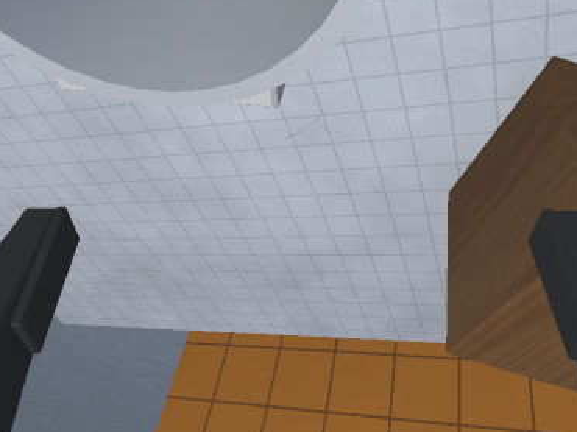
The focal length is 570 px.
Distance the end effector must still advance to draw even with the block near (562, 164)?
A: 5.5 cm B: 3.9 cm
B: 3.9 cm

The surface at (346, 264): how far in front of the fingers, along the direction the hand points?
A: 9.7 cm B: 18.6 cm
A: 9.7 cm

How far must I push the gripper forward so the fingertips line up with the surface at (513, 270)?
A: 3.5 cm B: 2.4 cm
B: 2.4 cm

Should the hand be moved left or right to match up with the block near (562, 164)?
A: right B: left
A: right

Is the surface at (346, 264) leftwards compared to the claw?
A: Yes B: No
B: No

